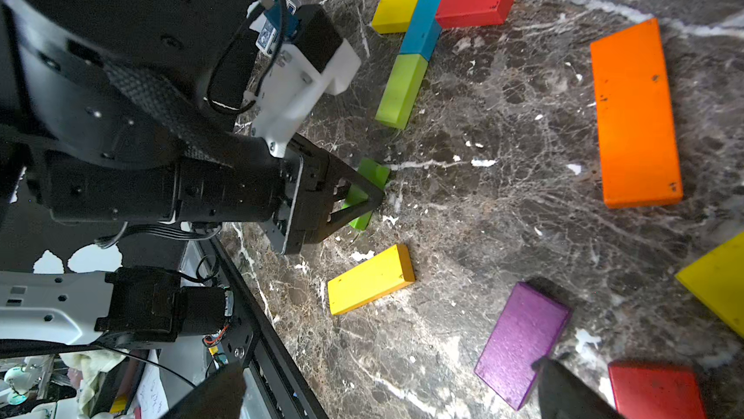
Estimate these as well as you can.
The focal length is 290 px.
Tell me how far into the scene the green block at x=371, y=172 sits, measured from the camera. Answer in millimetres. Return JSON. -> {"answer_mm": 268}
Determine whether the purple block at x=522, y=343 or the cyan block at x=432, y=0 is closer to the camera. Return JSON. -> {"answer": "purple block"}
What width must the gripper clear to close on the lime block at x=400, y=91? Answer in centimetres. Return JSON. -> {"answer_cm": 3.2}
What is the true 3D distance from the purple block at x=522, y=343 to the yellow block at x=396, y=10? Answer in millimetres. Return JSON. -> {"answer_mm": 292}
